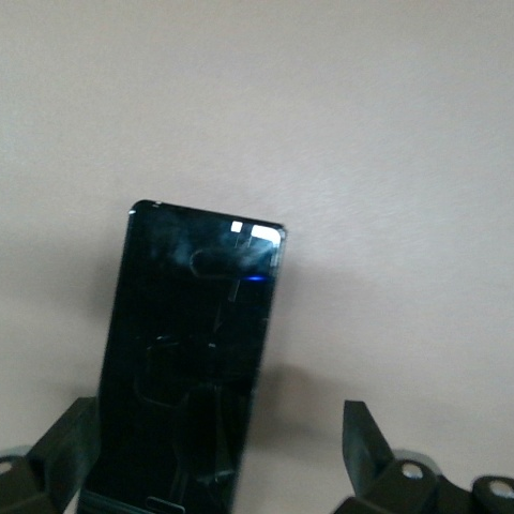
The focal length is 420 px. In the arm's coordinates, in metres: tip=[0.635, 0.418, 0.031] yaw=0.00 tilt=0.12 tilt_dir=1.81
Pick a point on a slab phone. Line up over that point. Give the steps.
Slab phone: at (194, 353)
Going straight down, the gripper lands at: (227, 398)
Error right in the picture ≈ -0.014 m
Error up in the picture ≈ 0.020 m
Picture right, in the arm's axes = (cos(yaw), sin(yaw)) = (cos(0.00), sin(0.00)) = (1.000, 0.000)
Picture up, in the arm's axes = (-sin(yaw), cos(yaw)) = (0.000, 1.000)
Move = error right * picture right + error up * picture up = -0.014 * (1.000, 0.000) + 0.020 * (0.000, 1.000) = (-0.014, 0.020) m
Target = tip + move = (0.635, 0.418) + (-0.014, 0.020) = (0.621, 0.438) m
Distance to move = sqrt((-0.014)^2 + 0.020^2) = 0.024 m
Lined up before moving (within 0.02 m)? 0.024 >= 0.02, so no
